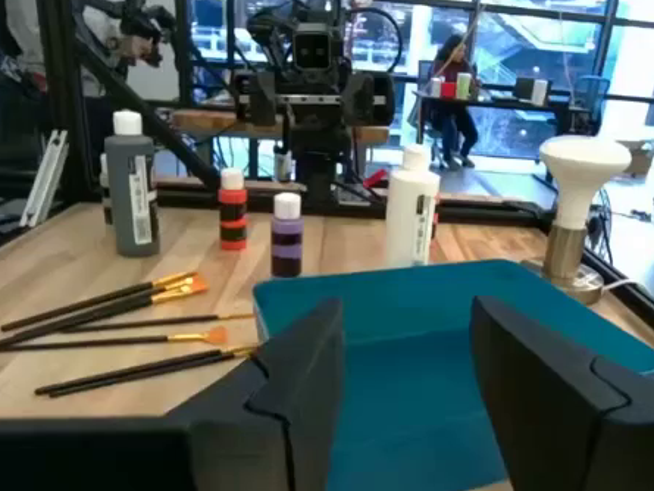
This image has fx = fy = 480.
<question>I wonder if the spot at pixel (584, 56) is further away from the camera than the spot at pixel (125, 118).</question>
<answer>Yes.</answer>
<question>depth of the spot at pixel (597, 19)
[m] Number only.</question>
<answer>4.04</answer>
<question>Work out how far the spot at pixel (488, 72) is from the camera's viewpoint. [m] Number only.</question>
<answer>4.24</answer>
